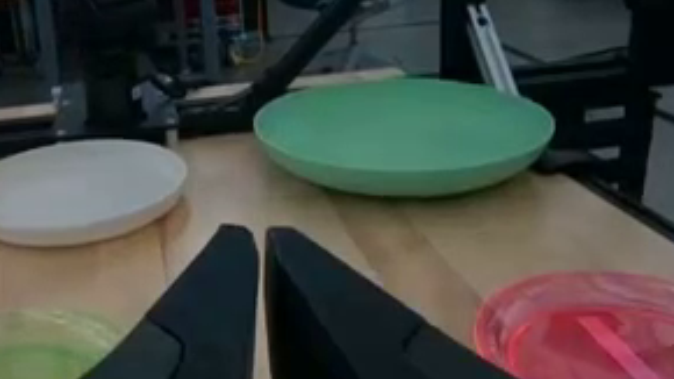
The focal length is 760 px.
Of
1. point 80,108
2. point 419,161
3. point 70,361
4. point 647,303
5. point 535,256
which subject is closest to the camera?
point 70,361

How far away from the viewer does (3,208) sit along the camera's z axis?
59.3 cm

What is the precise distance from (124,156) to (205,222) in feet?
0.45

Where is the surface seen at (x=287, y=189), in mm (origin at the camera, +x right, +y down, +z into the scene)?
(-44, -1, 648)

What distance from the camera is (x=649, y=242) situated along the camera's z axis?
561 millimetres

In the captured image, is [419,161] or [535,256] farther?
[419,161]

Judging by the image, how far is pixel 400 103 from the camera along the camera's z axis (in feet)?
2.47

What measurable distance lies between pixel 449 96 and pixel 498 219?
192 mm

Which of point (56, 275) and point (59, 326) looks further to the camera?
point (56, 275)

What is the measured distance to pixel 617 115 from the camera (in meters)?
0.90

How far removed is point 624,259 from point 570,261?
0.04 metres

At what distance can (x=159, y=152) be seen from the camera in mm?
670

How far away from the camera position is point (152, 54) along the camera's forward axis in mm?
750

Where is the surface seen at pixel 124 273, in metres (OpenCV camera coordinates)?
(-0.149, 0.059, 0.517)

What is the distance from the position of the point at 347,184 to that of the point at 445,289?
0.461ft

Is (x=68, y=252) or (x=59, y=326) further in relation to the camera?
(x=68, y=252)

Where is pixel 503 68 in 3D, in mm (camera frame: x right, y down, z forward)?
(166, -126, 807)

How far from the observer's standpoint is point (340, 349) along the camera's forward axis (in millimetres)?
74

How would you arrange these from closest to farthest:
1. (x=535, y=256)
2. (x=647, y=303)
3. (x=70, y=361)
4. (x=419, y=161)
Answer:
(x=70, y=361) → (x=647, y=303) → (x=535, y=256) → (x=419, y=161)

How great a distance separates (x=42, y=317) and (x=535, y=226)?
0.35 m

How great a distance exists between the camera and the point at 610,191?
2.104 ft

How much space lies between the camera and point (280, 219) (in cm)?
59.4

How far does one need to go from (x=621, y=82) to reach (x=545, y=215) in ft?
1.16
